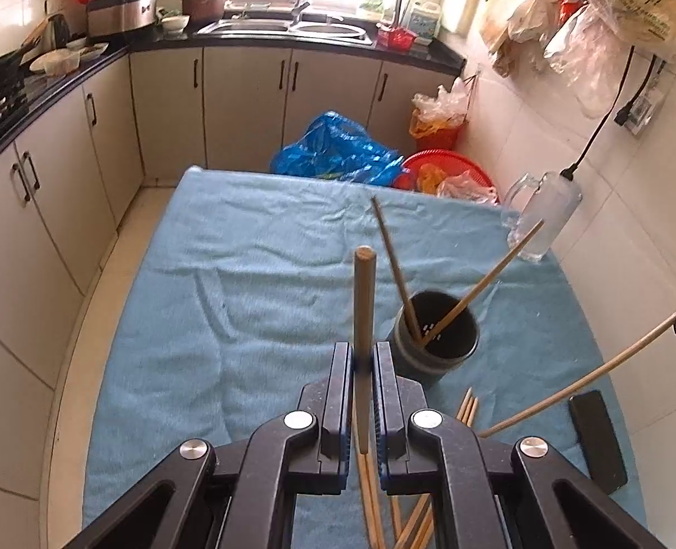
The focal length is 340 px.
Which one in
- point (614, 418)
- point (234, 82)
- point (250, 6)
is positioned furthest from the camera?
point (250, 6)

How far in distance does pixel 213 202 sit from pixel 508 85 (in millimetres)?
968

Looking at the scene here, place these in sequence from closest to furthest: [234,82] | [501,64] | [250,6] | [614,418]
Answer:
1. [614,418]
2. [501,64]
3. [234,82]
4. [250,6]

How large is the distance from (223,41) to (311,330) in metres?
1.264

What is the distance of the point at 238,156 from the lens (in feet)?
4.881

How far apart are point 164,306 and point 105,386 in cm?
12.4

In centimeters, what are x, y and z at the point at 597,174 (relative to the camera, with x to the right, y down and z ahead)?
(56.9, -21.9, 57.0)

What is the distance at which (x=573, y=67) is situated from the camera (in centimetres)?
48.7

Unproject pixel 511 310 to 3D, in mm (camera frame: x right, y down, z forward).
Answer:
(263, 56, 469)

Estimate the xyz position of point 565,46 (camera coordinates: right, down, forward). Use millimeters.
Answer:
(455, -466, 464)

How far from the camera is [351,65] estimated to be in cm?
118.9

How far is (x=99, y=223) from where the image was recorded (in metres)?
1.133

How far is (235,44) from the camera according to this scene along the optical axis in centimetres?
108.2

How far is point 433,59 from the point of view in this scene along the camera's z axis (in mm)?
1199

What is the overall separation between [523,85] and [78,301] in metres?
1.690

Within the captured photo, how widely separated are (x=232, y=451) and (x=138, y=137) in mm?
1733

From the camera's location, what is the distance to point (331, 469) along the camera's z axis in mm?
69

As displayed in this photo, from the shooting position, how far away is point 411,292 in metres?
0.459

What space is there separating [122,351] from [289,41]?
125.5cm

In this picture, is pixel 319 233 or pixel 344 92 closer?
pixel 319 233

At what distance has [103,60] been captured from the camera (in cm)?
85.4

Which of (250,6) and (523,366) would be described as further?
(250,6)

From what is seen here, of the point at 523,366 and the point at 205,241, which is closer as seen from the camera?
the point at 523,366
